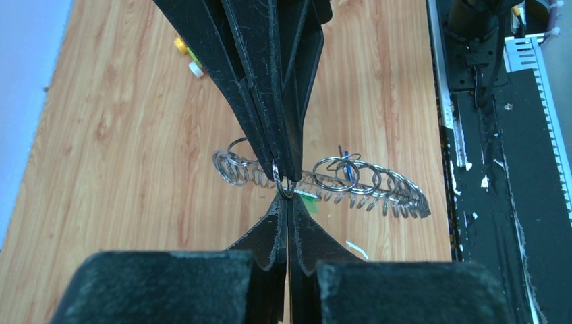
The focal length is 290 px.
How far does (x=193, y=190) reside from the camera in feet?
1.46

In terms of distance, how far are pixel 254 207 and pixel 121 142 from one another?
0.28 metres

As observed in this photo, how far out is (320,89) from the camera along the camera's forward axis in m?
0.45

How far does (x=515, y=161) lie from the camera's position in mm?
356

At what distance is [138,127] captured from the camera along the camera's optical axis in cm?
50.1

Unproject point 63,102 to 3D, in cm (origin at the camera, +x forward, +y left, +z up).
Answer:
(55.8, 44.1, 12.0)

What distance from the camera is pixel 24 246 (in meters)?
0.49

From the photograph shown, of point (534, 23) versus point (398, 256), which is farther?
point (534, 23)

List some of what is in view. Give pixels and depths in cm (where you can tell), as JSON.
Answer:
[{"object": "keyring", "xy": [377, 192]}, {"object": "blue key", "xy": [347, 168]}, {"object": "worktop", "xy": [121, 148], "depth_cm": 49.7}]

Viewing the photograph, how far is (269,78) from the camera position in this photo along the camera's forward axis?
0.11 m

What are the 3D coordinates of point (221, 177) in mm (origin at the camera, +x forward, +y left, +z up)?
(441, 105, -20)

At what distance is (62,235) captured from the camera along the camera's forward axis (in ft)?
1.56

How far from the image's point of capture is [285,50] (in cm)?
12.1

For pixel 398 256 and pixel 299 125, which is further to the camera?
pixel 398 256

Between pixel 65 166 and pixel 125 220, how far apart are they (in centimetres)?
17.4

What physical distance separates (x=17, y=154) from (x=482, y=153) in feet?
2.55

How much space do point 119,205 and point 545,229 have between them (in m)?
0.58

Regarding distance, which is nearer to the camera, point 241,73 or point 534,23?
point 241,73
